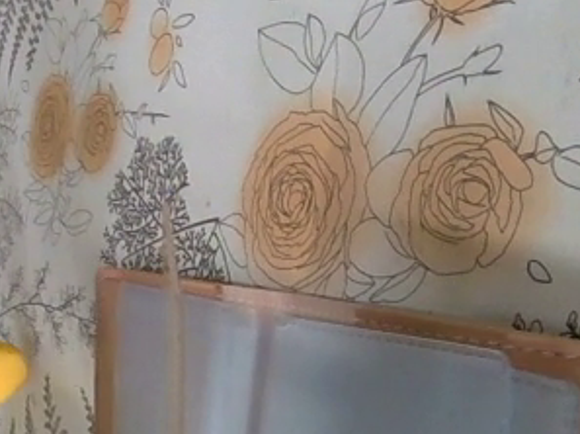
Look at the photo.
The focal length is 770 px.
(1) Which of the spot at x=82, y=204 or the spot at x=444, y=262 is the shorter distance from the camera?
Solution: spot at x=444, y=262
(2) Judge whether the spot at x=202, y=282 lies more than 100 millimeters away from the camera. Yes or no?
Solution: yes
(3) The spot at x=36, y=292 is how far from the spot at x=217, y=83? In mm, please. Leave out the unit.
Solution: 125
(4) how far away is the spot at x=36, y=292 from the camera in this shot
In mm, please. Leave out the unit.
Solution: 275
